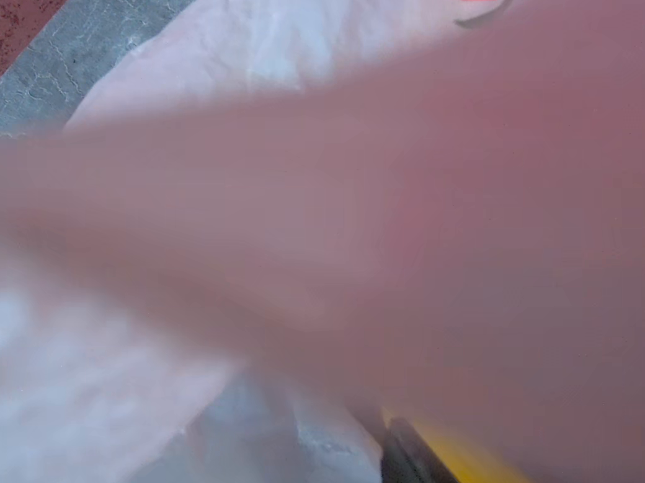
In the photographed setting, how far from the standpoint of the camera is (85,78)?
0.26 m

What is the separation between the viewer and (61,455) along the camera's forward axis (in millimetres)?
84

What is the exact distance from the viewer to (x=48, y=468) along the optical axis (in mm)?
78

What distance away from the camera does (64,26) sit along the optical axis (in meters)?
0.28

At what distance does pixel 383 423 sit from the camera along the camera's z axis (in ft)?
0.45

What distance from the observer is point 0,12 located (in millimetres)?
300

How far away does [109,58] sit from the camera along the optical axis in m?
0.26

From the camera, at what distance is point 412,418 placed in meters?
0.14
